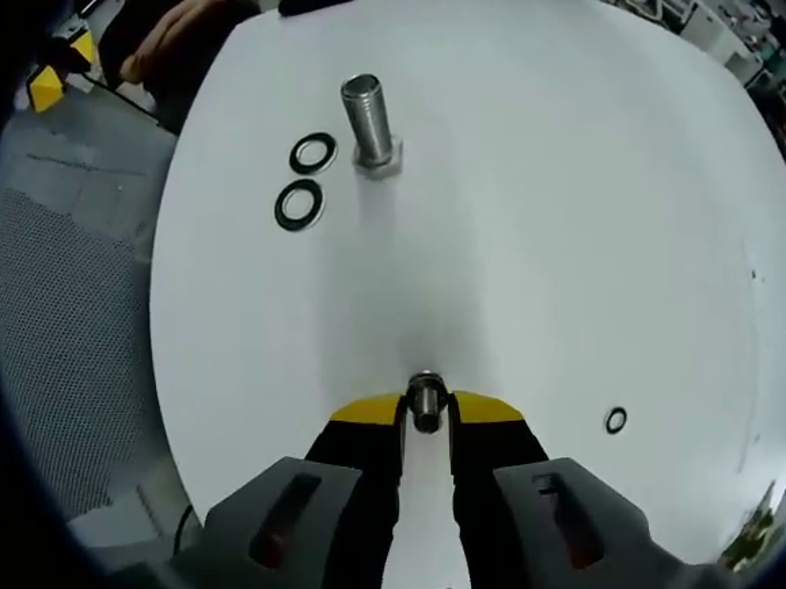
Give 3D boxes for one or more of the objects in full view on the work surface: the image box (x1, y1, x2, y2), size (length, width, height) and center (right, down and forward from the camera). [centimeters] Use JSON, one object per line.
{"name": "silver metal bolt", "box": [341, 75, 400, 178], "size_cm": [2.7, 2.1, 6.8], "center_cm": [-1.2, -8.3, 13.6]}

